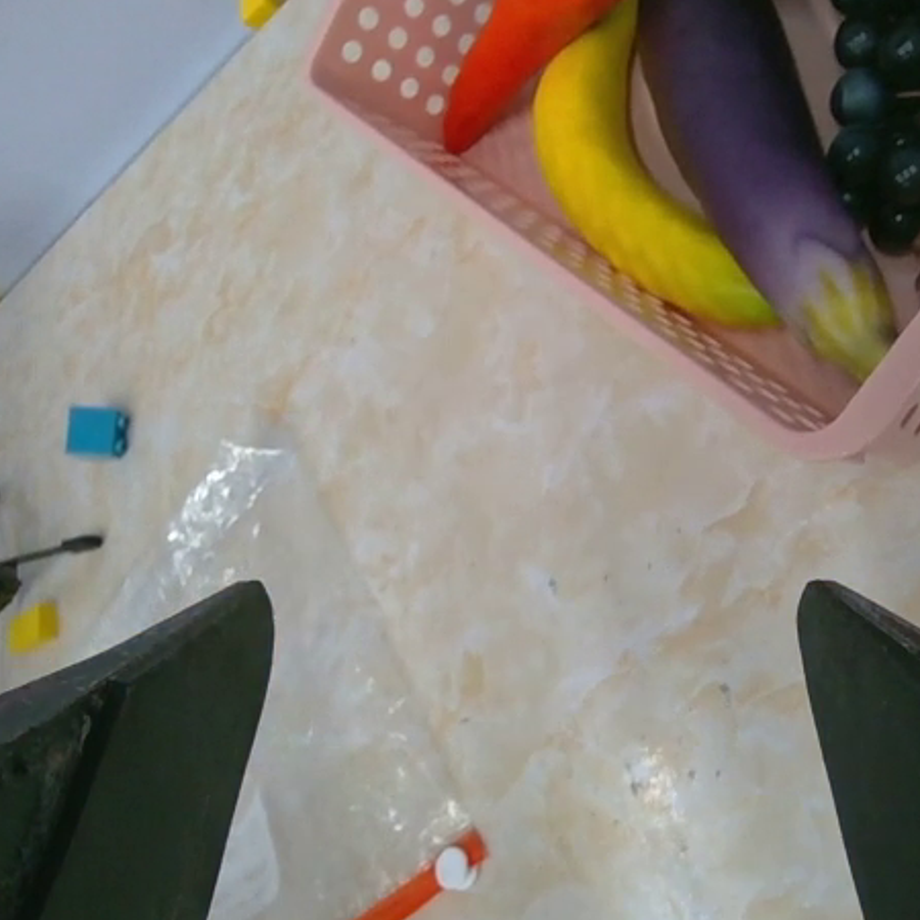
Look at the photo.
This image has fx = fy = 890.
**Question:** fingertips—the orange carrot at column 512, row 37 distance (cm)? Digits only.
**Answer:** 26.9

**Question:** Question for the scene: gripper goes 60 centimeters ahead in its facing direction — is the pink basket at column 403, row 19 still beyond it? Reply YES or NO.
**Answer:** NO

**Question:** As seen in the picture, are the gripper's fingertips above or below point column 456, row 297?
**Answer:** below

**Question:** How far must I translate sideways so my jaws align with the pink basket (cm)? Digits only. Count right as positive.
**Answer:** -6.1

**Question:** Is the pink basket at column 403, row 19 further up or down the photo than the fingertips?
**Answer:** up

